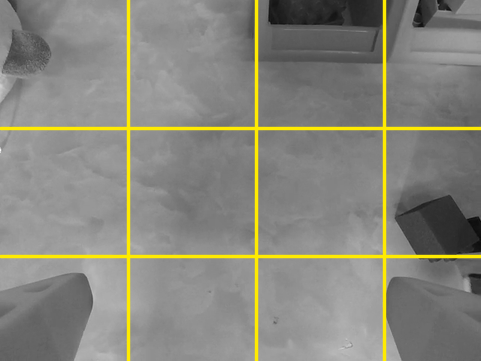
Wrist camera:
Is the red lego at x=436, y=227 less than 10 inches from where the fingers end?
yes

